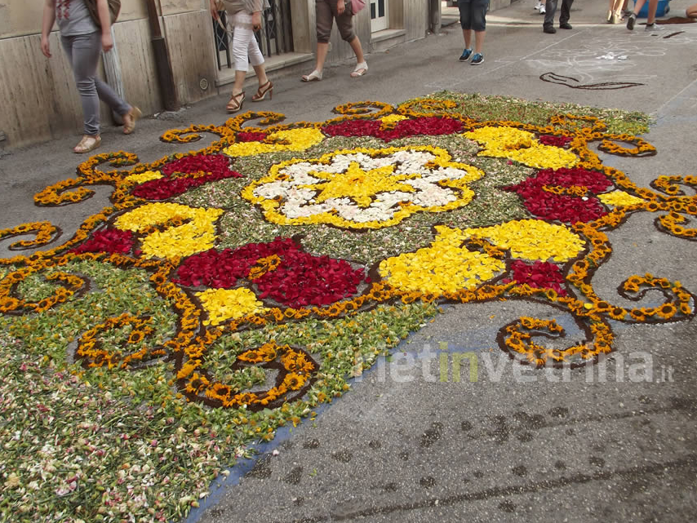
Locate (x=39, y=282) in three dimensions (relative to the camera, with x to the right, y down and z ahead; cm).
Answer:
(-184, 13, 380)

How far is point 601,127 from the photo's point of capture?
20.4 feet

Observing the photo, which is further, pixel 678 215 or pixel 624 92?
pixel 624 92

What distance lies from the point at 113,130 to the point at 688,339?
20.1 feet

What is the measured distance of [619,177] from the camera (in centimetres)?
498

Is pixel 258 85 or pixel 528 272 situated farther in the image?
pixel 258 85

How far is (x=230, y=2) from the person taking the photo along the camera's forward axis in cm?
713

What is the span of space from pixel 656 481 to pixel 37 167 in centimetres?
573

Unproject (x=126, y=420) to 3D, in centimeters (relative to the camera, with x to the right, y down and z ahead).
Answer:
(-93, 67, 267)

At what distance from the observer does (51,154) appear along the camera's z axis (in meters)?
6.36

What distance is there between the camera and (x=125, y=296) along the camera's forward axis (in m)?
3.59

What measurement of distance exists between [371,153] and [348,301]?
2679 millimetres

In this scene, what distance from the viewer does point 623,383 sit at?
280 cm

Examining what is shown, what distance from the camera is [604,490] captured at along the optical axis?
7.46ft

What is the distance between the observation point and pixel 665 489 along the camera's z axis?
2.25 m

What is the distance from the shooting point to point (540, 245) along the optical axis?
3983 millimetres

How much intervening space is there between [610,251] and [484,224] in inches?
33.0

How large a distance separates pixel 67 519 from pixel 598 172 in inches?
177

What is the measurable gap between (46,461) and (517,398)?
1.94m

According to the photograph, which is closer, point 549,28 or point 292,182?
point 292,182

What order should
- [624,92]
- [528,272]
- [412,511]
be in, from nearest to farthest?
[412,511] → [528,272] → [624,92]

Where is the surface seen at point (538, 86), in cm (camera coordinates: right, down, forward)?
(242, -222, 803)

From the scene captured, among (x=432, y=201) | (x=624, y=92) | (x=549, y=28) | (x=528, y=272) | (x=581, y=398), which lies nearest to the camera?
(x=581, y=398)
